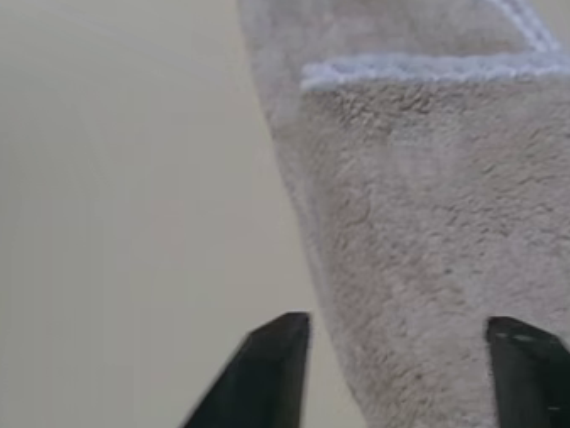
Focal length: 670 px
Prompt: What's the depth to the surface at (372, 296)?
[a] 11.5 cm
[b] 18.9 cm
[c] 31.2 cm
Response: [b] 18.9 cm

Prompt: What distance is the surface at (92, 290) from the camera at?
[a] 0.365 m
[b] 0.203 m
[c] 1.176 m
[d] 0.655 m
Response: [b] 0.203 m

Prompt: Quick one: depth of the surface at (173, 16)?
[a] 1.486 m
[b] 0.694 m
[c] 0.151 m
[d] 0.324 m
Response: [d] 0.324 m

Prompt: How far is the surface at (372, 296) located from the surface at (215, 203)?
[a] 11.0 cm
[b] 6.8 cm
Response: [b] 6.8 cm

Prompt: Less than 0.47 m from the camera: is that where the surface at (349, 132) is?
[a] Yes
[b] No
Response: [a] Yes

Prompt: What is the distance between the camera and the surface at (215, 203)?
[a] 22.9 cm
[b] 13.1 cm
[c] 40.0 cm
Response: [a] 22.9 cm

